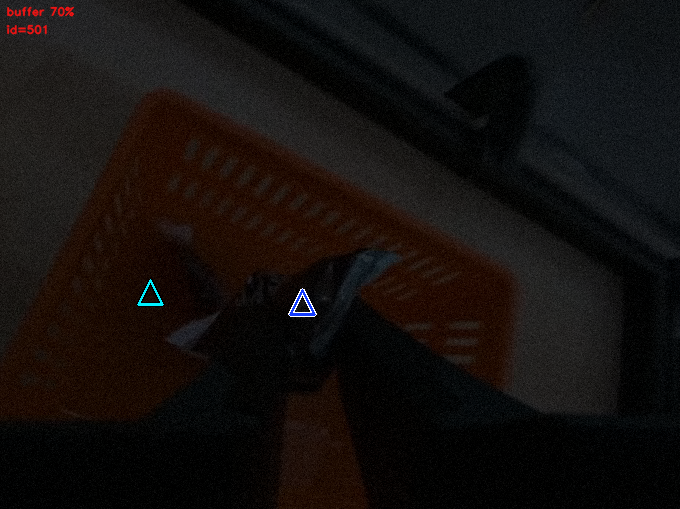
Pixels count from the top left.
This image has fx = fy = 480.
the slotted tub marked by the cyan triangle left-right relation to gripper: Left
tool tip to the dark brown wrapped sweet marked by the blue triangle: 0.011 m
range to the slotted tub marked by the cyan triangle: 0.183 m
